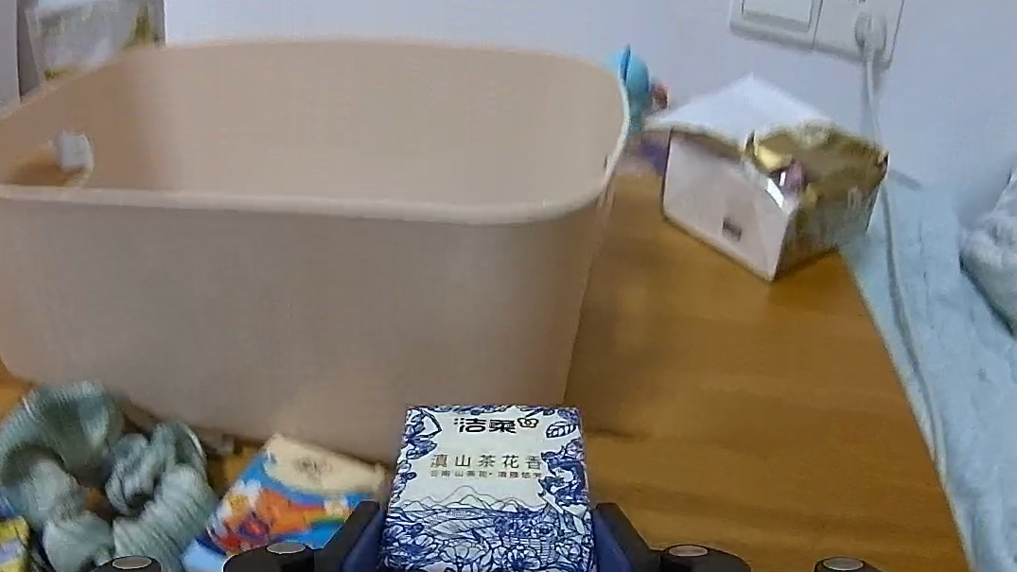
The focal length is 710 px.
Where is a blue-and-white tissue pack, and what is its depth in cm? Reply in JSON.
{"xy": [487, 507], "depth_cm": 13.7}
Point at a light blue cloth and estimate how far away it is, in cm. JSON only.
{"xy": [998, 355], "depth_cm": 46.5}
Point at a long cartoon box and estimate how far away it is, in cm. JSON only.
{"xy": [0, 549], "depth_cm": 20.1}
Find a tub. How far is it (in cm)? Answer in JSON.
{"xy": [270, 261], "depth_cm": 20.3}
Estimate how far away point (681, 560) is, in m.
0.10
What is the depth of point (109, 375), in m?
0.26
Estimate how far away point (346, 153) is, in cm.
39.2
